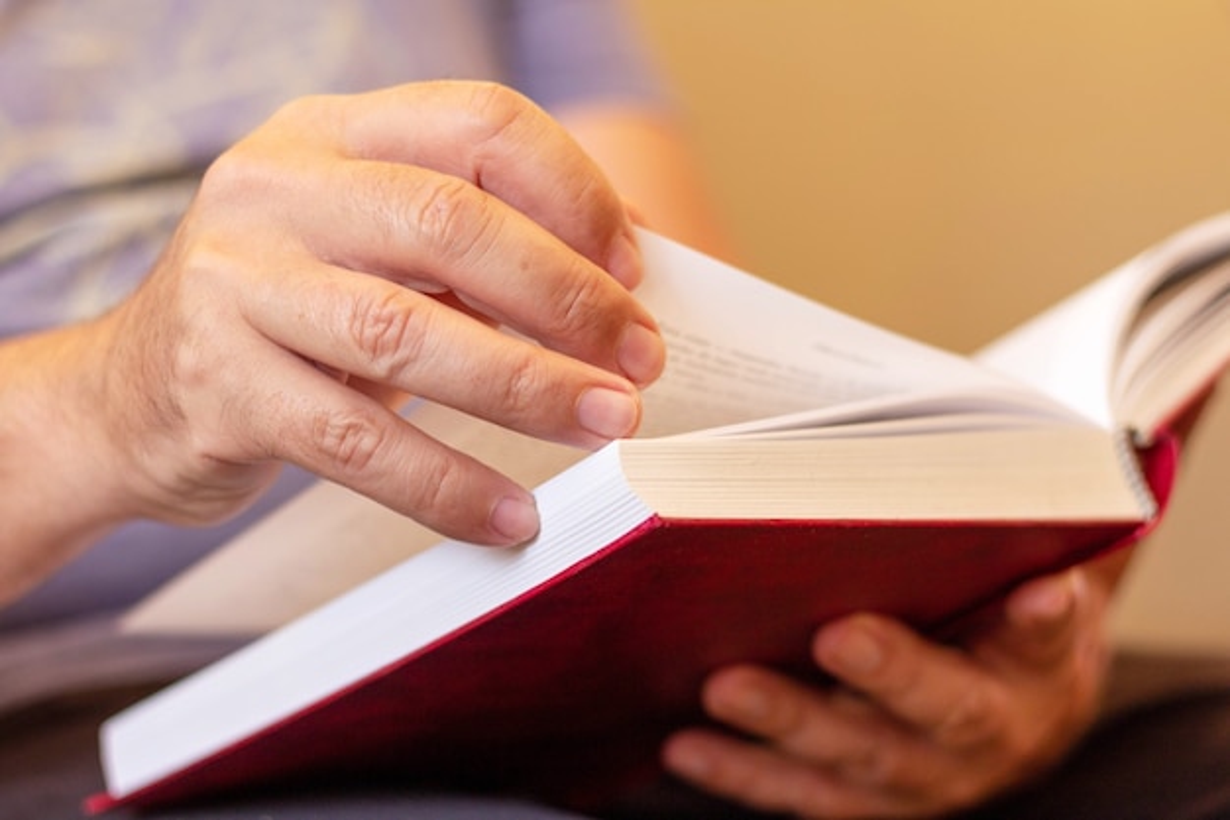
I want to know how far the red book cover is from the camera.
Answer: About 35.5 cm.
